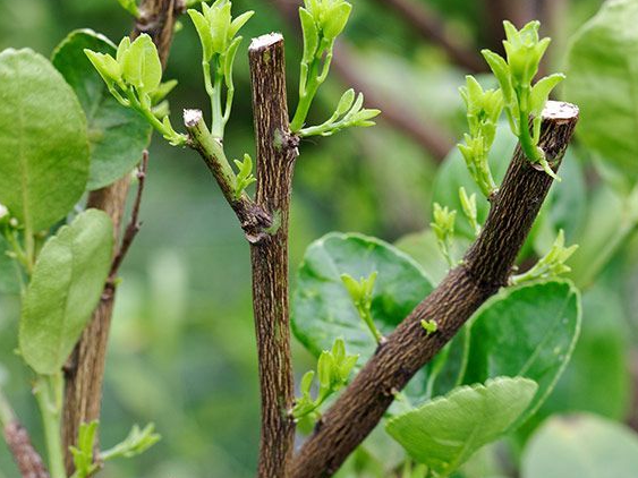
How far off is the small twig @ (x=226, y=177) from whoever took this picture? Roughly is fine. 38cm
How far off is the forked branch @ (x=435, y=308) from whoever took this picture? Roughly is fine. 41cm
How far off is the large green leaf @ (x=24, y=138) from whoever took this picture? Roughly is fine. 44cm
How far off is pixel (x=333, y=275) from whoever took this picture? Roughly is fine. 48cm
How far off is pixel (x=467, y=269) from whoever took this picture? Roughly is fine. 41cm
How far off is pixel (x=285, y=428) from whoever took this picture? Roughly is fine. 42cm
